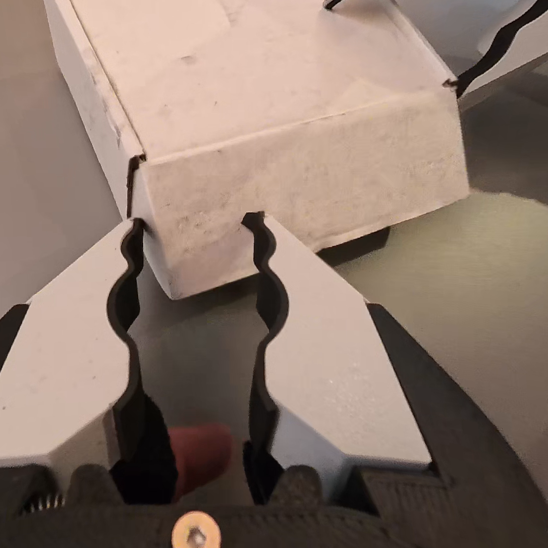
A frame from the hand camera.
Q1. Which object has the greater depth, the spot at (355, 276) or the spot at (111, 499)?
A1. The spot at (355, 276) is the farther one.

Q2. Quick one: depth of the spot at (27, 64)?
A2. That's 183 millimeters.

Q3. I need to know which is nearer the camera, the spot at (136, 236) or the spot at (214, 90).
A3. The spot at (136, 236) is nearer the lens.

Q4. From the camera, how far is the spot at (214, 101)?
A4. It's 146 millimeters away.

Q5. What's the as-the-crow-flies distance from the spot at (136, 236) to the spot at (214, 101)?
A5. Around 64 millimeters.

